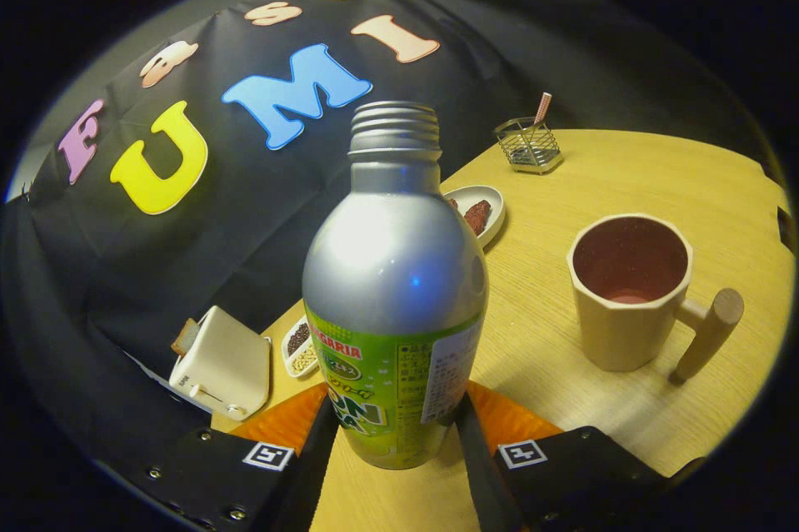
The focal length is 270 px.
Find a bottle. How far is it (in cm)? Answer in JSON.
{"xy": [394, 300], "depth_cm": 7.0}
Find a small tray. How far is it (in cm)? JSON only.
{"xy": [301, 350], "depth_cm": 40.2}
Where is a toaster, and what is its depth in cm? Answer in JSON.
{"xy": [223, 365], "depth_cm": 31.9}
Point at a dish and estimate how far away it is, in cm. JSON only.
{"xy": [496, 212], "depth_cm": 37.7}
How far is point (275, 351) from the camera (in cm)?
47.0
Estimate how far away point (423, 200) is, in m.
0.079
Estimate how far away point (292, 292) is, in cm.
66.6
